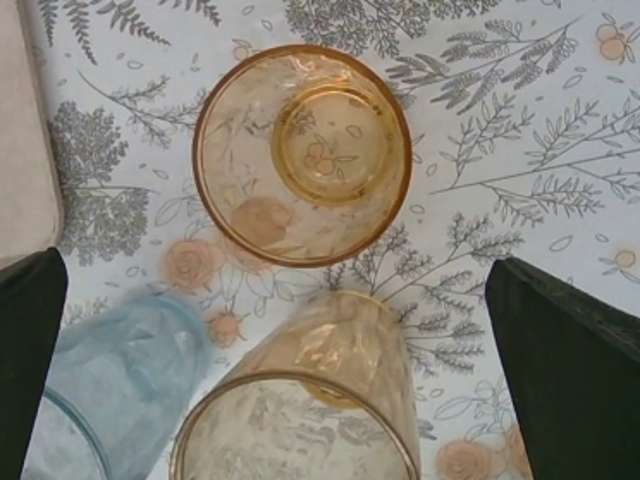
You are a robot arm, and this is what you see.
(1) Tell me: right or left, which direction moves the gripper away from the blue tumbler at column 90, row 461?
Solution: right
(2) Tell me the move, in the camera's own directions (left/right, up/down, forward/back), that brings the faceted amber tumbler at column 296, row 470 to where the blue tumbler at column 90, row 461 is.
Solution: 7.2 centimetres left; 1.0 centimetres up; 1.7 centimetres back
